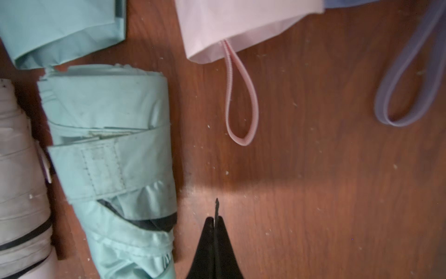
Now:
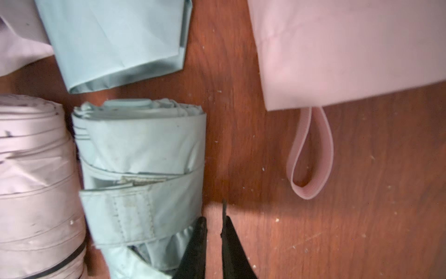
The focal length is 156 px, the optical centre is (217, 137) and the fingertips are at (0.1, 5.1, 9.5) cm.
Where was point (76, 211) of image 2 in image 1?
[35, 186]
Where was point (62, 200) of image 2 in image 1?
[18, 173]
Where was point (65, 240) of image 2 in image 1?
[25, 214]
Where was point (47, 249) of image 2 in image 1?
[4, 221]
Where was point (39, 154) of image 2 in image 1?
out of view
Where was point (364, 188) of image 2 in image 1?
[293, 133]
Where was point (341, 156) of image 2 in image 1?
[270, 107]
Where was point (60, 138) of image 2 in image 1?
[9, 110]
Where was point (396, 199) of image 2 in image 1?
[319, 139]
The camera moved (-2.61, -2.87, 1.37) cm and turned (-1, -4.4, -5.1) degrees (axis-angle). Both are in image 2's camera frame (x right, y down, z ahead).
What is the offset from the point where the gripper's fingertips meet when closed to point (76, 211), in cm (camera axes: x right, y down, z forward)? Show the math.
Same point in image 1: (35, 186)
Lens distortion: small
With the camera's turn undone = (35, 186) rotated by (1, 4.4, 5.1) degrees = (59, 165)
Disparity in y = 165 - 211 = -46 px
Pixels from centre = 165 - 137 = 28 px
Depth = (focal length * move down - pixels from centre * move ahead) / disparity = (156 * (-2.87) - 28 * 1.37) / (-46) = (-447.72 - 38.36) / (-46) = -486.08 / (-46) = 10.6 cm
Right of the camera: about -9.5 cm
Down from the camera: about 4.7 cm
Offset = (right, down, depth) - fingertips = (-9.5, 4.7, 10.6) - (0.1, 5.1, 9.5) = (-9.6, -0.4, 1.1) cm
Between the fingers? no
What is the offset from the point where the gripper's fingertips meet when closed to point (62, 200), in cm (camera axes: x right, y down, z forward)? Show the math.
Same point in image 1: (18, 173)
Lens distortion: small
With the camera's turn undone = (18, 173) rotated by (1, 4.4, 5.1) degrees = (45, 151)
Disparity in y = 151 - 200 = -49 px
Pixels from centre = 151 - 137 = 14 px
Depth = (focal length * move down - pixels from centre * move ahead) / disparity = (156 * (-2.87) - 14 * 1.37) / (-49) = (-447.72 - 19.18) / (-49) = -466.9 / (-49) = 9.5 cm
Right of the camera: about -9.5 cm
Down from the camera: about 3.6 cm
Offset = (right, down, depth) - fingertips = (-9.5, 3.6, 9.5) - (0.1, 5.1, 9.5) = (-9.6, -1.5, 0.0) cm
Between the fingers? no
